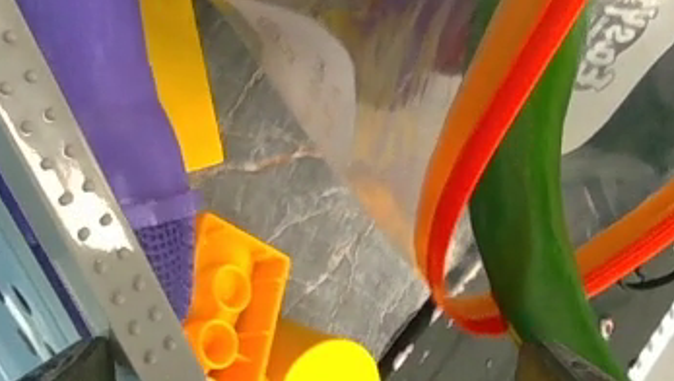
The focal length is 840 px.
How far off is the surface at (107, 142) from whoever took this picture, in cm?
18.2 cm.
How far off is the surface at (554, 53) from whoever took this picture, in cm?
12.1 cm.
How far off is the surface at (119, 329) from whoever took this picture, in cm?
13.8 cm.
How far off is the surface at (313, 358) from whoever took this picture, in cm?
23.3 cm.
How far off is the surface at (131, 22) from whoever took this picture, in cm?
19.4 cm.
